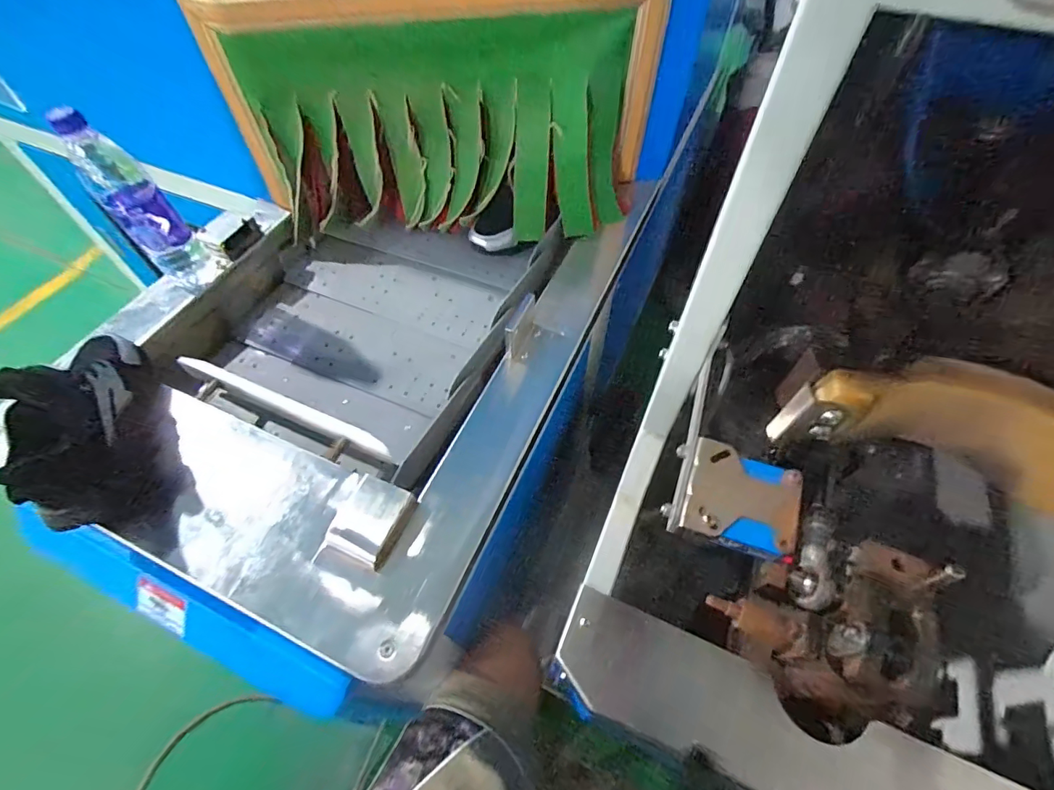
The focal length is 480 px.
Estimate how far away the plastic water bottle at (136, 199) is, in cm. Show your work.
Opposite edges: (54, 108), (205, 285)
Real span ≈ 30.2 cm
Span in the image = √((205 - 54)² + (285 - 108)²) = 233 px
Depth = focal length · real span / span in the image = 480 · 30.2 / 233 = 62.2 cm
